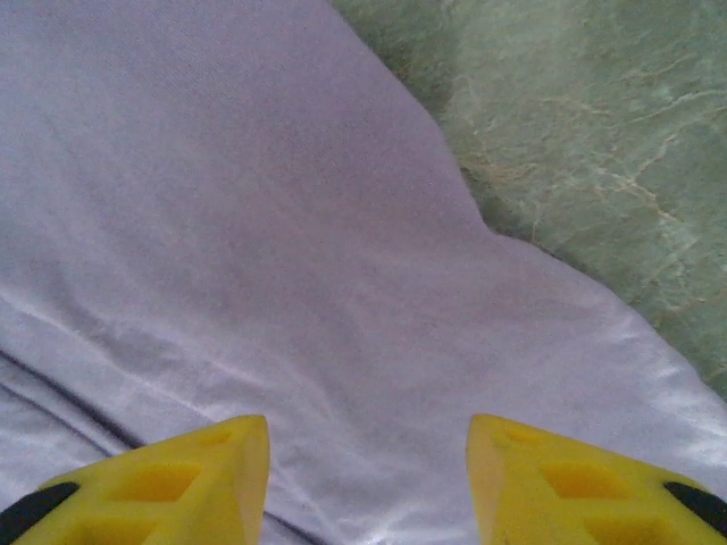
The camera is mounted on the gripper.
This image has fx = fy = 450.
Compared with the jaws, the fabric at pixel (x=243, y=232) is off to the left.
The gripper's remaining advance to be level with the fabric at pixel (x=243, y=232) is 3.5 centimetres.
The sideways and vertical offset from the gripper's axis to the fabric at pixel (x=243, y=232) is 3.1 centimetres to the left and 3.2 centimetres up.
